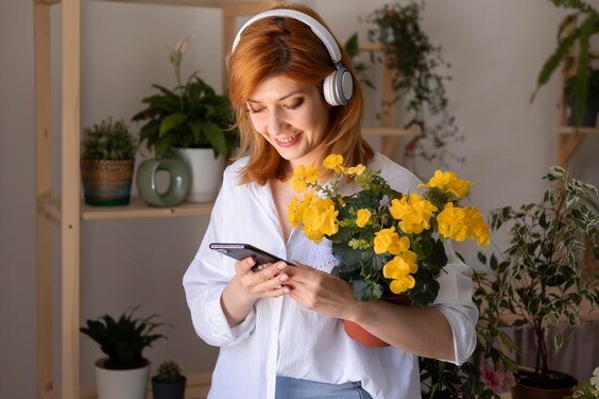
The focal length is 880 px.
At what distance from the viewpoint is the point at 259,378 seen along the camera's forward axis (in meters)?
1.58

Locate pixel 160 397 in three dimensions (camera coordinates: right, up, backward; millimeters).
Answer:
(-384, -547, -2447)

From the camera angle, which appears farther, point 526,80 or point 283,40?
point 526,80

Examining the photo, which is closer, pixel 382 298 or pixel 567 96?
pixel 382 298

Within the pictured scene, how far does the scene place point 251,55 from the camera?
151cm

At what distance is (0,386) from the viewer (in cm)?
273

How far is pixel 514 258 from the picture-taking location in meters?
2.25

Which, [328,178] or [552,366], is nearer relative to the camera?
[328,178]

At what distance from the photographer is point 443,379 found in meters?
2.08

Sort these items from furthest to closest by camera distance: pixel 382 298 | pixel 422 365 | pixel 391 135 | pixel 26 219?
pixel 391 135 → pixel 26 219 → pixel 422 365 → pixel 382 298

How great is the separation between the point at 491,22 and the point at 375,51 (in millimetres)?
637

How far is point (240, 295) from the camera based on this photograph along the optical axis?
5.02 feet

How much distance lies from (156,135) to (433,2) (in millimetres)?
1508

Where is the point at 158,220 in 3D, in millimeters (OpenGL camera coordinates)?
(-464, -70, -2910)

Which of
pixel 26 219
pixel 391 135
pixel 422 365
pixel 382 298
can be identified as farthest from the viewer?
pixel 391 135

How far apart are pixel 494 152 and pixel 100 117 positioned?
67.7 inches

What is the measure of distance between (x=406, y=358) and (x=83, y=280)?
1.48 m

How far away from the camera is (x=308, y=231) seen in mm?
1383

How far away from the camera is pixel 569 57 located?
370cm

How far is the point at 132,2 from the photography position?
8.45 feet

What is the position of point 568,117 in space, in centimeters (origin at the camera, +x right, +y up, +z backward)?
(113, 34, -372)

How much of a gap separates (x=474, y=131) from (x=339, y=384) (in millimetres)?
2244

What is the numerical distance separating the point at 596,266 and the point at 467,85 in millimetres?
878
